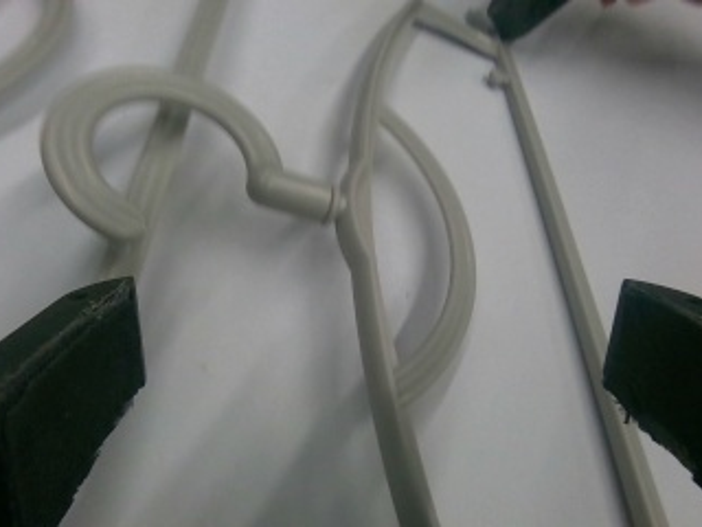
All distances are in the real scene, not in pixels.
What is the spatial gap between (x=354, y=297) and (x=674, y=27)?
1.088ft

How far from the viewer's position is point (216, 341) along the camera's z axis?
140 mm

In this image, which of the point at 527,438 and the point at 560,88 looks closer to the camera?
the point at 527,438

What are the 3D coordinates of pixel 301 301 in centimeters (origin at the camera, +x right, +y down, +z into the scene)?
(-1.6, 1.2, 15.4)

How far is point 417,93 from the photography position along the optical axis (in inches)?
8.95

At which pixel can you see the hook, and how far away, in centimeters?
(75, 143), 13.0 centimeters

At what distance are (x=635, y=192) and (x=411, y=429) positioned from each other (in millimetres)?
168

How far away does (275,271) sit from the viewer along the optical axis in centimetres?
15.7

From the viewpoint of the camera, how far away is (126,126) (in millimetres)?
173

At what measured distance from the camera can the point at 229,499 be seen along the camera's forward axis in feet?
0.392

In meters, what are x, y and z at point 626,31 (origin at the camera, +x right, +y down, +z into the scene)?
(0.177, -0.149, 0.312)

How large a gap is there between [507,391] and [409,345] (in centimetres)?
3.5

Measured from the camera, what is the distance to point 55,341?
0.205ft

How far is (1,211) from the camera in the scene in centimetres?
14.3

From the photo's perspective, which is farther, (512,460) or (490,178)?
(490,178)

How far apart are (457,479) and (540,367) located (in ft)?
0.168

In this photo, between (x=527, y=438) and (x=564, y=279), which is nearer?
(x=527, y=438)

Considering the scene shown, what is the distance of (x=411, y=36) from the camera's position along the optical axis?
252 millimetres
